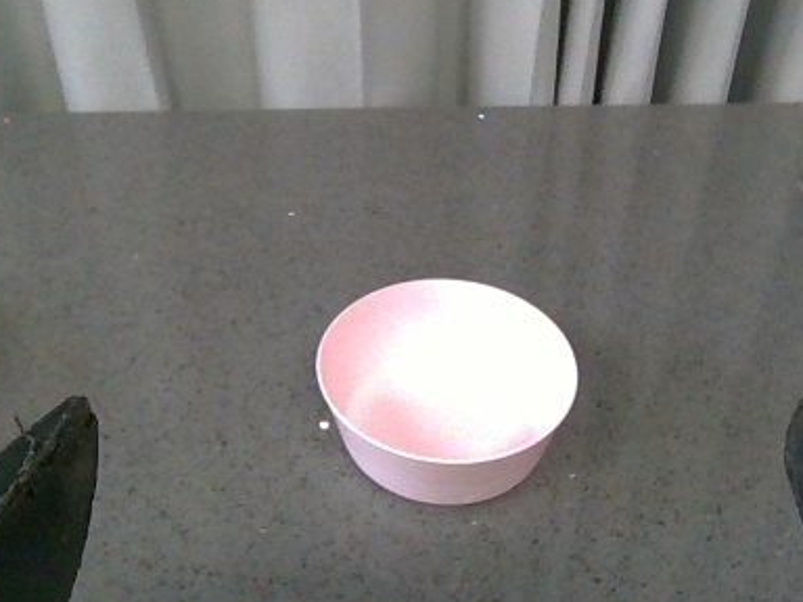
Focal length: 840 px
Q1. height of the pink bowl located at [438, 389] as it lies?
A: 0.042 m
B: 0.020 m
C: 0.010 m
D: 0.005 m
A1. A

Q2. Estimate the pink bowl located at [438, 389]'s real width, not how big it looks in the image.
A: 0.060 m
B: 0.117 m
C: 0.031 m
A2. B

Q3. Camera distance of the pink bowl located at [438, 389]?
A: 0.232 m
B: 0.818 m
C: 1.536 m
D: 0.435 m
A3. D

